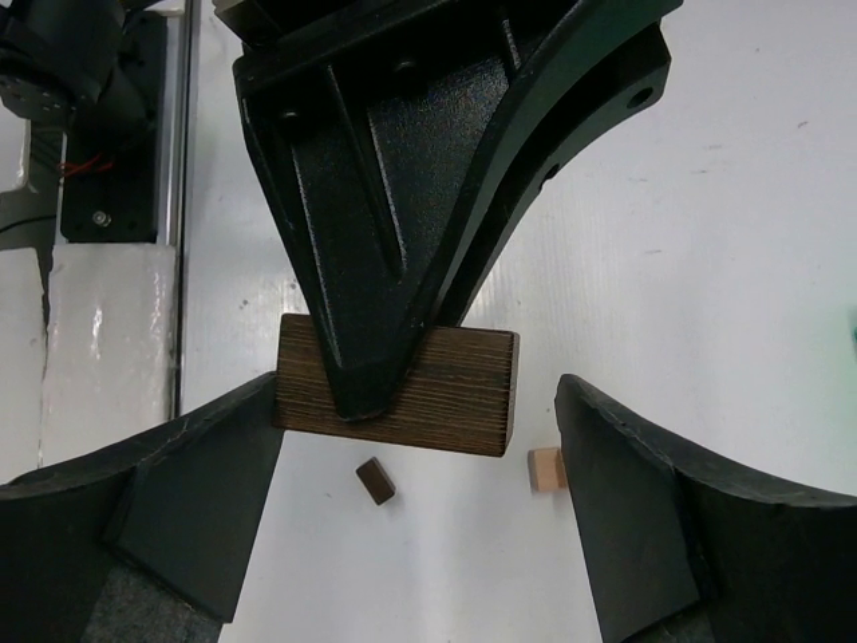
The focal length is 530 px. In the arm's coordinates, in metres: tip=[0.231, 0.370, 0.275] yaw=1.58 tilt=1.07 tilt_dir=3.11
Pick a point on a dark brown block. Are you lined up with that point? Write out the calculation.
Dark brown block: pixel (455, 389)
Spot straight below the gripper: (420, 383)
Error right in the image: about 0.008 m
Error up in the image: about -0.003 m
Image right, in the arm's axes = (cos(yaw), sin(yaw)) = (cos(1.58), sin(1.58)) = (-0.009, 1.000)
Image up, in the arm's axes = (-sin(yaw), cos(yaw)) = (-1.000, -0.009)
Move = error right * image right + error up * image up = 0.008 * (-0.009, 1.000) + (-0.003) * (-1.000, -0.009) = (0.003, 0.008) m
Goal = tip + move = (0.231, 0.370) + (0.003, 0.008) = (0.234, 0.378) m
Length of the move = sqrt(0.003^2 + 0.008^2) = 0.009 m
Lined up (within 0.02 m)? 0.009 < 0.02, so yes
